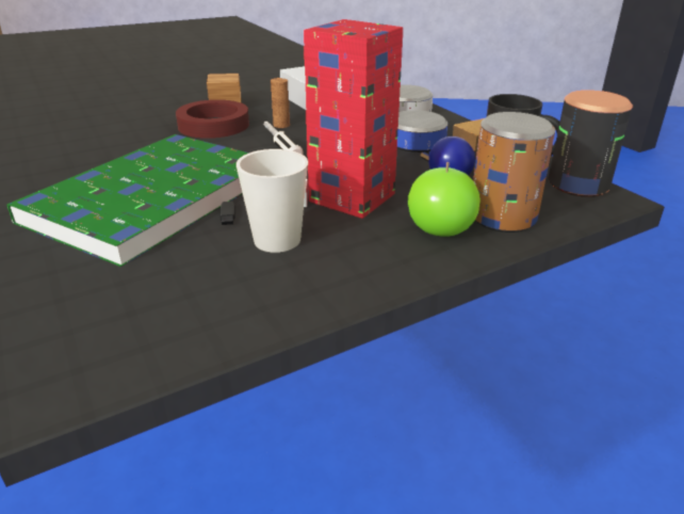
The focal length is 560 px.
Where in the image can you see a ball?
(452, 154)

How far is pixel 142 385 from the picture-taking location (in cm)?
41.3

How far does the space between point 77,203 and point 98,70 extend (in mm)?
648

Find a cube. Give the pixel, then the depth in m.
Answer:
[224, 86], 0.896 m

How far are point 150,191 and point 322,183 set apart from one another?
18.8 cm

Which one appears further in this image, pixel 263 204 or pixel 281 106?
pixel 281 106

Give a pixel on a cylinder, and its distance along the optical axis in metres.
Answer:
(280, 102), 0.839 metres

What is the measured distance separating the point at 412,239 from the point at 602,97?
0.939ft

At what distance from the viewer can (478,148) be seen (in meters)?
0.58

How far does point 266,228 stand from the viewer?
0.55 m

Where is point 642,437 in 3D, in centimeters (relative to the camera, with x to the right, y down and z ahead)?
(70.5, 42.3, 131.8)

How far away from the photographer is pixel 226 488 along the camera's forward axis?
1.22m

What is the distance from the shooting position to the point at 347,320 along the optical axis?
1.553 ft

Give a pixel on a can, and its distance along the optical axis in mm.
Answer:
[511,170], 553 mm

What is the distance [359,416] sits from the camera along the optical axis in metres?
1.38

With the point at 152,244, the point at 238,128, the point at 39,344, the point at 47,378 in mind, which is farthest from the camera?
the point at 238,128

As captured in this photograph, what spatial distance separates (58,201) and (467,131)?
0.52 m

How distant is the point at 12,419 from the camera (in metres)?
0.39

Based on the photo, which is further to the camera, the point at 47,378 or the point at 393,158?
the point at 393,158

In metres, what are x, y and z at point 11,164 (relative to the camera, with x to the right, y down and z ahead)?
(-0.427, -0.119, 0.740)

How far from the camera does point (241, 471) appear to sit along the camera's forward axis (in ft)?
4.11
